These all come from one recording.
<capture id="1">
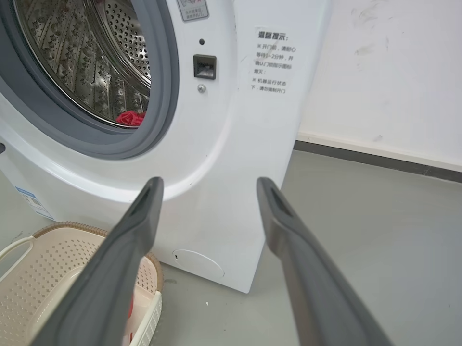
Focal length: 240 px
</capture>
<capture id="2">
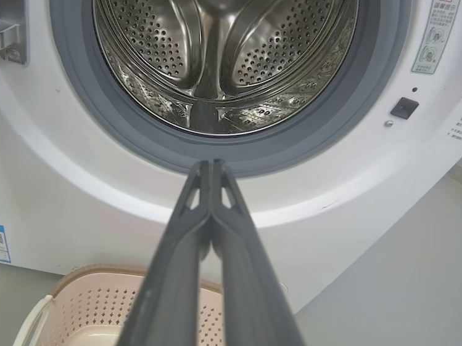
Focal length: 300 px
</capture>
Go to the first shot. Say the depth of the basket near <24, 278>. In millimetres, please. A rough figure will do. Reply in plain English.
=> The basket near <24, 278> appears at a camera distance of 431 mm.
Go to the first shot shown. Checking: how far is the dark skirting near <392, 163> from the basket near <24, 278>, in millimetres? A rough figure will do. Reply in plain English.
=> Going straight from the dark skirting near <392, 163> to the basket near <24, 278> covers 1118 mm.
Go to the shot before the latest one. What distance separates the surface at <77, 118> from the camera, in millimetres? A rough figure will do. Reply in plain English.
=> The surface at <77, 118> has a depth from the camera of 429 mm.
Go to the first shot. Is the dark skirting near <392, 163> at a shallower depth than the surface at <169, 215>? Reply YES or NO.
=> NO.
